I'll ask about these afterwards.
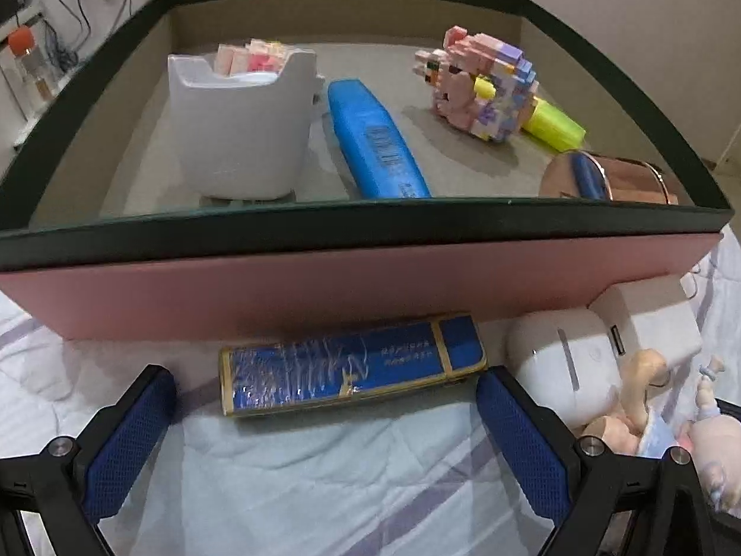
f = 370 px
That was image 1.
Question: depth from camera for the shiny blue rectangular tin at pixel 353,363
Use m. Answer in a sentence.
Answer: In this image, the depth of the shiny blue rectangular tin at pixel 353,363 is roughly 0.099 meters.

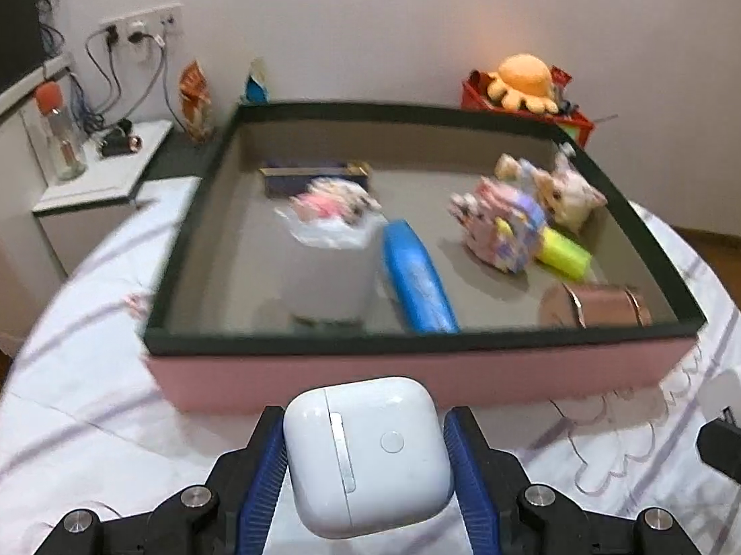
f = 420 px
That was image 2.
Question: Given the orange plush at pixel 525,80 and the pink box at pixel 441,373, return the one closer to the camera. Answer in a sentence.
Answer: Between the pink box at pixel 441,373 and the orange plush at pixel 525,80, the nearer to the camera turns out to be the pink box.

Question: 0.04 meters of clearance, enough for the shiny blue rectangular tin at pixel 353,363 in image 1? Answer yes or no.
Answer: yes

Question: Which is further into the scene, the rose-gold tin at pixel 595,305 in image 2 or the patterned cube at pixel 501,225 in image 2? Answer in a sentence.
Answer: Measured from the camera, the farther of the rose-gold tin at pixel 595,305 in image 2 and the patterned cube at pixel 501,225 in image 2 is the patterned cube.

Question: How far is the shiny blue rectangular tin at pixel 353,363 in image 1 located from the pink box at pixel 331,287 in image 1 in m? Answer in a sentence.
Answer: The pink box at pixel 331,287 in image 1 lies at a distance from the shiny blue rectangular tin at pixel 353,363 in image 1 of about 0.025 meters.

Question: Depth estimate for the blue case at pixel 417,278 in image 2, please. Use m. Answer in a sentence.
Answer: The z-distance from the camera to the blue case at pixel 417,278 in image 2 is 0.228 meters.

